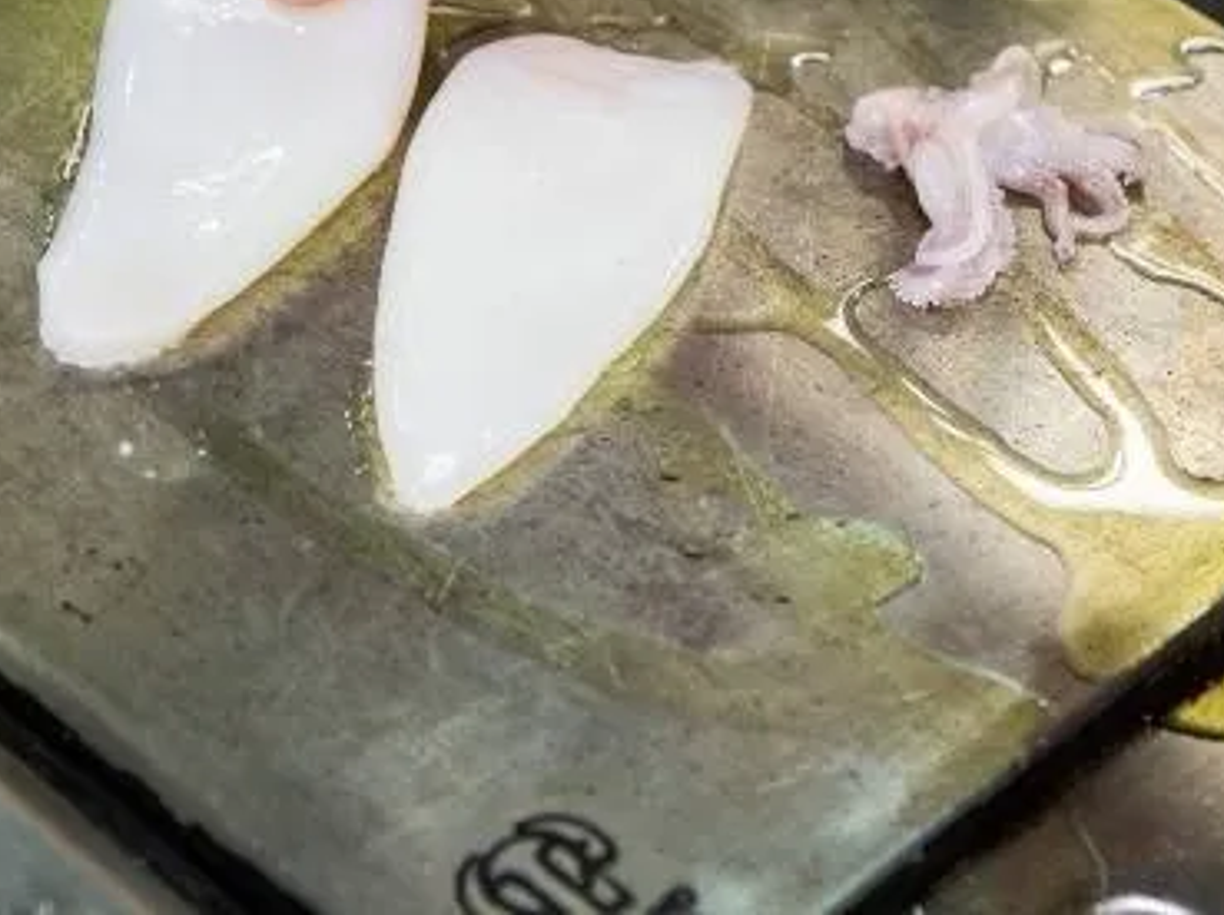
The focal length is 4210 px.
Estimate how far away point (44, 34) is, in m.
1.19
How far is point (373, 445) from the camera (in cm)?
109.1
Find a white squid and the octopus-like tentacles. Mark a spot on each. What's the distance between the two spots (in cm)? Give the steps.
White squid: at (223, 87), depth: about 115.7 cm
Octopus-like tentacles: at (993, 167), depth: about 117.7 cm
Offset in the image plane: about 21.3 cm
Depth offset = 117.7 - 115.7 = 2.0 cm
Total distance = sqrt(offset in the image plane^2 + depth offset^2) = sqrt(21.3^2 + 2.0^2) = 21.4 cm
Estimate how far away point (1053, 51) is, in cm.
123.9
